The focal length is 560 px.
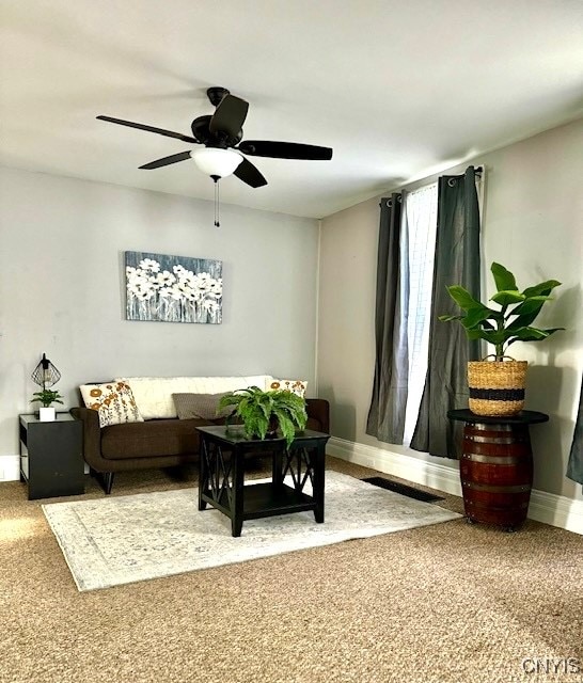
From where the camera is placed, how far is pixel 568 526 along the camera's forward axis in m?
3.38

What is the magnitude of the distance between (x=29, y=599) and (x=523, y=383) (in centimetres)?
283

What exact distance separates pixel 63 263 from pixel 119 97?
1.88 m

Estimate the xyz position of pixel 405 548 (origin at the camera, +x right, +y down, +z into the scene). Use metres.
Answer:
(0.62, 1.12, 3.02)

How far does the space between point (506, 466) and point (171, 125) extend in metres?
2.98

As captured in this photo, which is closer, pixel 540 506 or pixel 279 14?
pixel 279 14

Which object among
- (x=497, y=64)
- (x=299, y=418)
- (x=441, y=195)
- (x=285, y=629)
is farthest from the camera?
(x=441, y=195)

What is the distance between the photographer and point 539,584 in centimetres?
257

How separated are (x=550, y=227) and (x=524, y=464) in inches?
60.2

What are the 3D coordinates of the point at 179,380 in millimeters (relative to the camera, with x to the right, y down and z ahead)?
(-1006, 352, 5012)

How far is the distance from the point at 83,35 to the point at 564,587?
3.38 metres

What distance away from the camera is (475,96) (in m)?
3.14

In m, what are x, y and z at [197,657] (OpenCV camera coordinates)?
(-0.33, 1.09, 1.92)

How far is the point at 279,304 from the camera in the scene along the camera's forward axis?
5.77 m

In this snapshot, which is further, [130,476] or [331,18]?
[130,476]

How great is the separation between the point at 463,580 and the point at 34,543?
2228 mm

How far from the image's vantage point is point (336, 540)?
310cm

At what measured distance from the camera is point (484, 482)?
10.7ft

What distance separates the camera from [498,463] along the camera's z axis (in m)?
3.24

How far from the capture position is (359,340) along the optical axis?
5367 mm

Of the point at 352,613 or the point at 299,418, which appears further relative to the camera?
the point at 299,418

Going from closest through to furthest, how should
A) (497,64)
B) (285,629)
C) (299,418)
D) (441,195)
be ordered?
(285,629) → (497,64) → (299,418) → (441,195)

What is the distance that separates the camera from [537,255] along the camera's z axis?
3.68 metres
